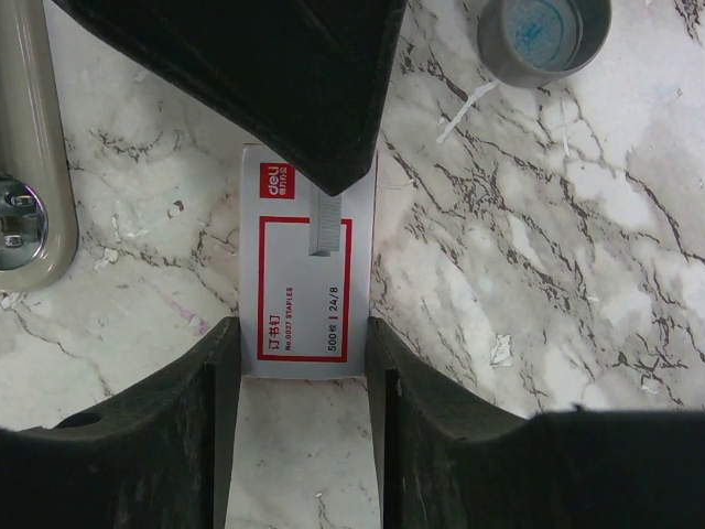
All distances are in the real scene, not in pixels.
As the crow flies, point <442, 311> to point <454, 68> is 7.6 centimetres.
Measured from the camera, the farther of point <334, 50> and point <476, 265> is point <476, 265>.
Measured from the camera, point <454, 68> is 14.9 centimetres away.
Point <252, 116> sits 9.2 centimetres from the camera.
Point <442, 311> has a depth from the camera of 15.9 centimetres.
